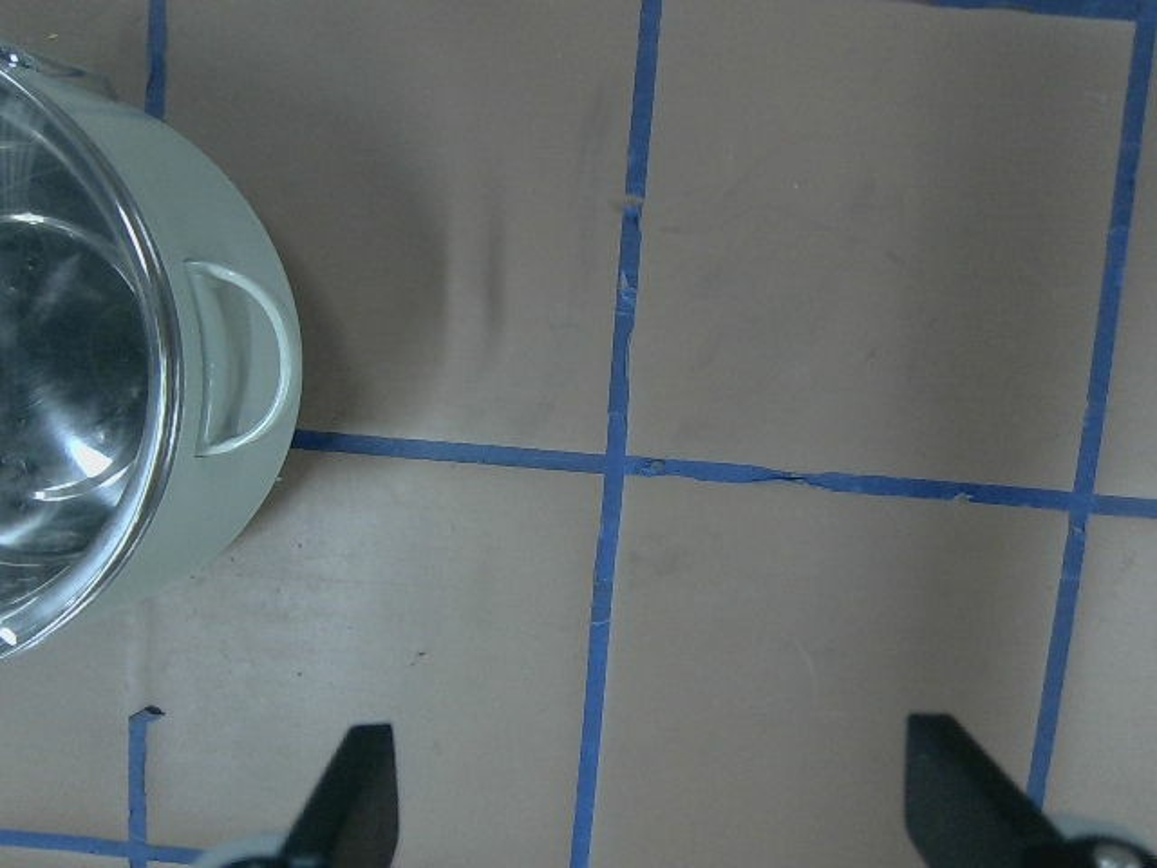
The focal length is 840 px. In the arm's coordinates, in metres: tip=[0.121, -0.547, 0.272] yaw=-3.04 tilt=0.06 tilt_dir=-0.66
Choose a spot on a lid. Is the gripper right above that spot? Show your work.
Lid: pixel (85, 302)
Spot straight below the gripper: (630, 520)
Offset right in the image ≈ -0.249 m
Offset up in the image ≈ 0.112 m
Image right, in the arm's axes = (cos(yaw), sin(yaw)) = (cos(-3.04), sin(-3.04)) = (-0.995, -0.101)
Image up, in the arm's axes = (-sin(yaw), cos(yaw)) = (0.101, -0.995)
Move = offset right × image right + offset up × image up = -0.249 × (-0.995, -0.101) + 0.112 × (0.101, -0.995) = (0.259, -0.086) m
New position = tip + move = (0.121, -0.547) + (0.259, -0.086) = (0.380, -0.633) m
Distance to move = √(0.259² + (-0.086)²) = 0.273 m
Lined up (within 0.02 m)? 0.273 ≥ 0.02, so no
